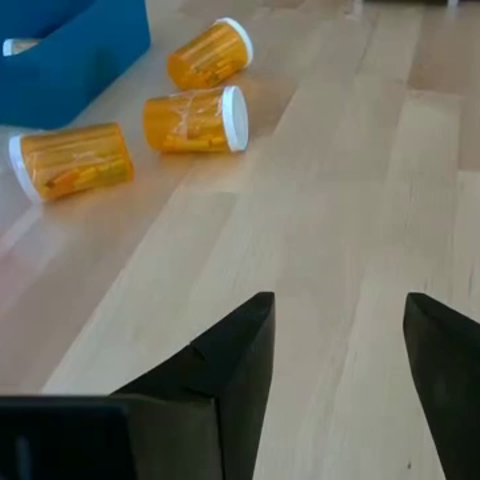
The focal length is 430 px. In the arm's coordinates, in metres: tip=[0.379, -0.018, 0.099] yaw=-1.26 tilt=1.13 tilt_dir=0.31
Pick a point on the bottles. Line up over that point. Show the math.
Bottles: pixel (194, 120)
Spot straight below the gripper: (326, 465)
Gap right in the picture ≈ -0.086 m
Gap up in the picture ≈ 0.217 m
Picture right, in the arm's axes = (cos(yaw), sin(yaw)) = (cos(-1.26), sin(-1.26)) = (0.306, -0.952)
Picture up, in the arm's axes = (-sin(yaw), cos(yaw)) = (0.952, 0.306)
Move = gap right · picture right + gap up · picture up = -0.086 · (0.306, -0.952) + 0.217 · (0.952, 0.306) = (0.180, 0.148) m
Target = tip + move = (0.379, -0.018) + (0.180, 0.148) = (0.559, 0.130) m
Distance to move = √(0.180² + 0.148²) = 0.233 m
Lined up before moving (within 0.02 m)? 0.233 ≥ 0.02, so no
